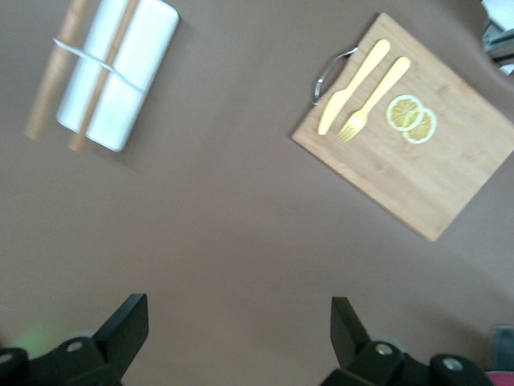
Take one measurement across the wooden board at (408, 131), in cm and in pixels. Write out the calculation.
Real size: about 24.1 cm
Opposite edges: (364, 192), (453, 72)
Size in pixels = sqrt((453 - 364)^2 + (192 - 72)^2) = 149 px
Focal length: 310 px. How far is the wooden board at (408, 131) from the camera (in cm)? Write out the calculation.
Depth = focal length * real size / size in pixels = 310 * 24.1 / 149 = 50.1 cm
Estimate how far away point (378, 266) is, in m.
0.594
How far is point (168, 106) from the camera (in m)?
0.509
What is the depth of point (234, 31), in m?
0.489
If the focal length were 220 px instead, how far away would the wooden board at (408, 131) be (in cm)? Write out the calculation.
Depth = focal length * real size / size in pixels = 220 * 24.1 / 149 = 35.6 cm
